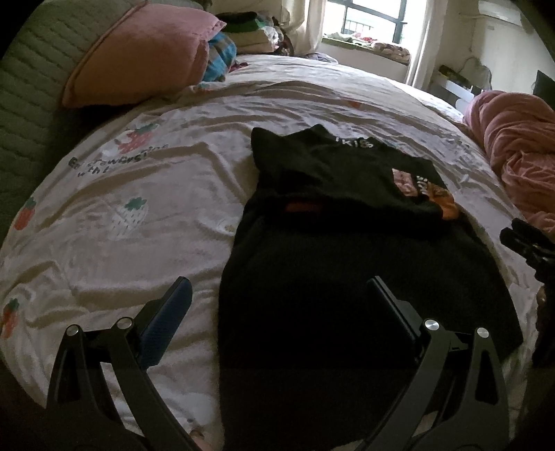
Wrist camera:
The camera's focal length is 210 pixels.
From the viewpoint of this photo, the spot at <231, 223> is 25 centimeters away.
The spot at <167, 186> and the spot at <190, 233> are 10 centimeters apart.
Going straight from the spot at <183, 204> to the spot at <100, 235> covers 13 centimeters.
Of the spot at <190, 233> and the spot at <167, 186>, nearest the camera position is the spot at <190, 233>.
